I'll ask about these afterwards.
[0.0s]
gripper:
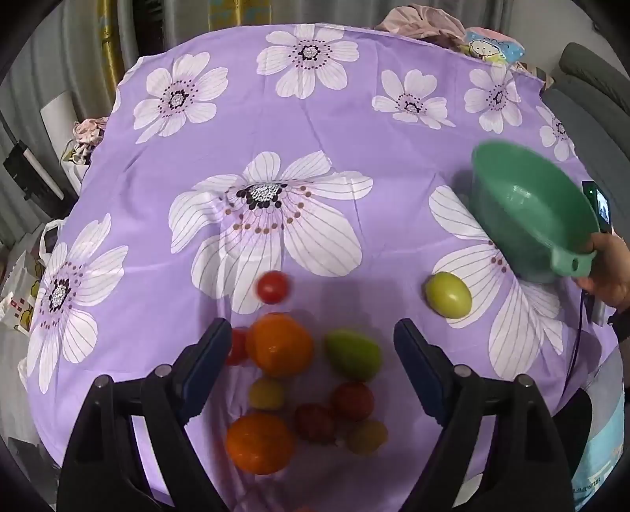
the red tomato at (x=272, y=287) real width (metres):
0.031
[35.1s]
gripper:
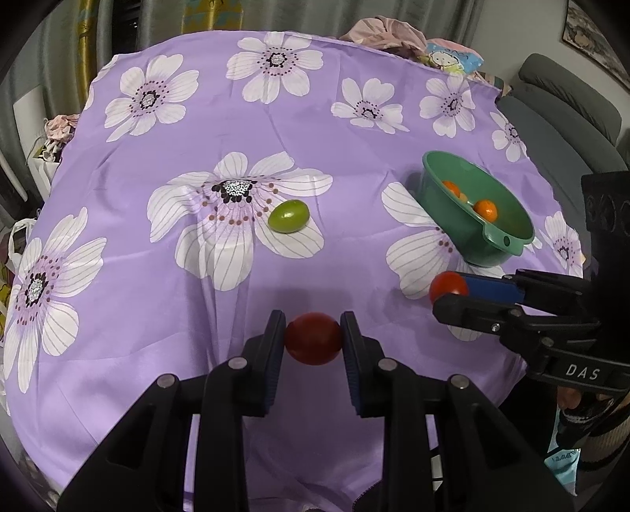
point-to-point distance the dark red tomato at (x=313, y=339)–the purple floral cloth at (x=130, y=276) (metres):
0.205
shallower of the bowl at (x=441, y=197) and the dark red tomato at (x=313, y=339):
dark red tomato
